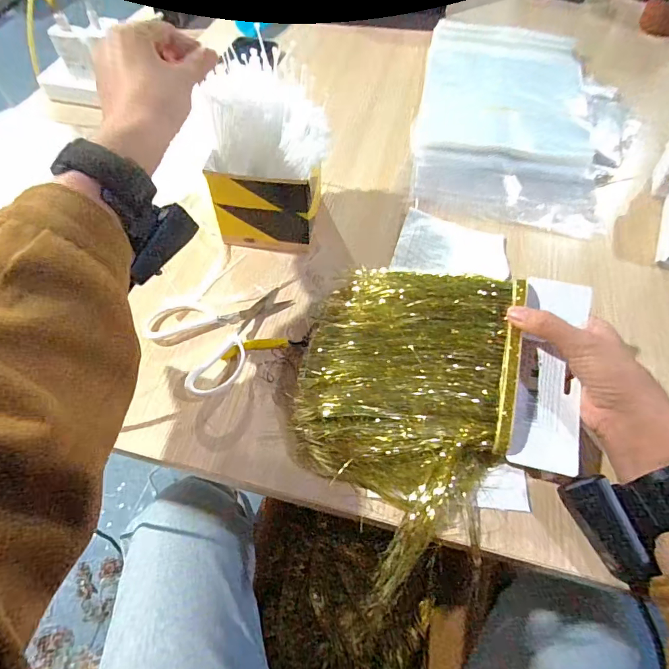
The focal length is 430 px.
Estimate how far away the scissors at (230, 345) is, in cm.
42.2
